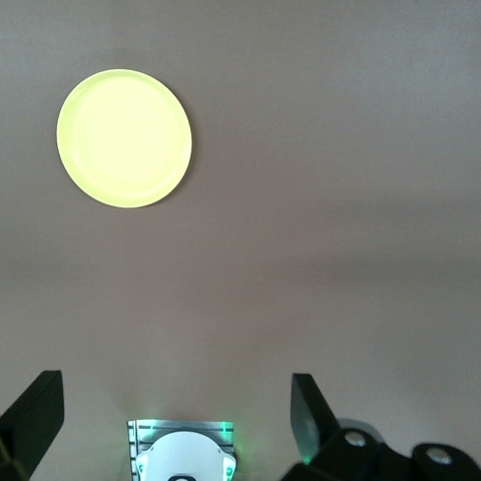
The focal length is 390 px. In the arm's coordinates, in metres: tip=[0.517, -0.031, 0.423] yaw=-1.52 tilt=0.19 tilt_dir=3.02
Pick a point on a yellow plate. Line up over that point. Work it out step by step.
Yellow plate: pixel (122, 124)
Spot straight below the gripper: (205, 195)
Error right in the image ≈ -0.114 m
Error up in the image ≈ 0.102 m
Image right, in the arm's axes = (cos(yaw), sin(yaw)) = (cos(-1.52), sin(-1.52)) = (0.051, -0.999)
Image up, in the arm's axes = (-sin(yaw), cos(yaw)) = (0.999, 0.051)
Move = error right × image right + error up × image up = -0.114 × (0.051, -0.999) + 0.102 × (0.999, 0.051) = (0.096, 0.119) m
Target = tip + move = (0.517, -0.031) + (0.096, 0.119) = (0.613, 0.088) m
Length of the move = √(0.096² + 0.119²) = 0.153 m
Already lined up (within 0.02 m)? 0.153 ≥ 0.02, so no
